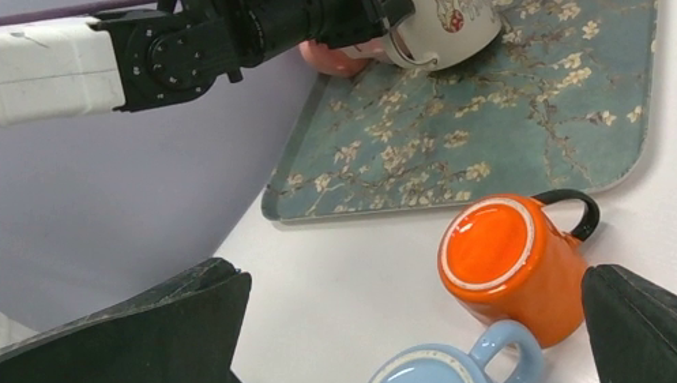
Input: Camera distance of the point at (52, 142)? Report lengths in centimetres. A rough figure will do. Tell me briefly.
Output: From the lens, the point at (52, 142) is about 69 centimetres away.
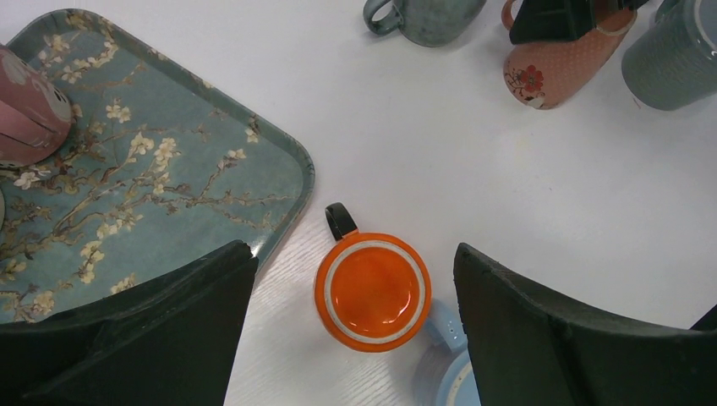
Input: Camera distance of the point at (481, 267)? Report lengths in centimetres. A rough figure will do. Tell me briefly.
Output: From the lens, the point at (481, 267) is about 11 centimetres away.
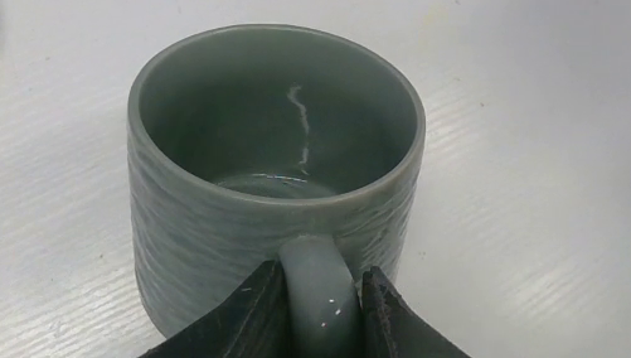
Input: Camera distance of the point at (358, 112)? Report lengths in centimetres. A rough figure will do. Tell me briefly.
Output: From the lens, the point at (358, 112) is about 20 centimetres away.
